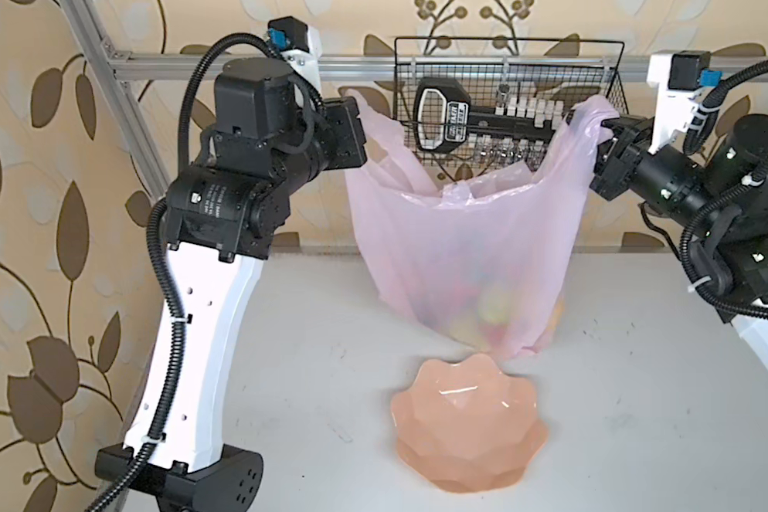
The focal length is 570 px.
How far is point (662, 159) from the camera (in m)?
0.562
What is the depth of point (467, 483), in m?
0.859
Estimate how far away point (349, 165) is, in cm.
59.0
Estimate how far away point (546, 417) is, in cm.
97.6
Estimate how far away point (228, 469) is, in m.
0.491
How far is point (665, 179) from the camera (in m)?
0.560
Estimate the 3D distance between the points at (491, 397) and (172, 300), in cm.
63.7
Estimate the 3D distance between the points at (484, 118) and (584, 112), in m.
0.272
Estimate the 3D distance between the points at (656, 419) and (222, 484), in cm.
74.7
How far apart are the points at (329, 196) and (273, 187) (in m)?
0.713
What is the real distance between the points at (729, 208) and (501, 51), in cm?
55.0
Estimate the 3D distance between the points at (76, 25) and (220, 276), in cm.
69.7
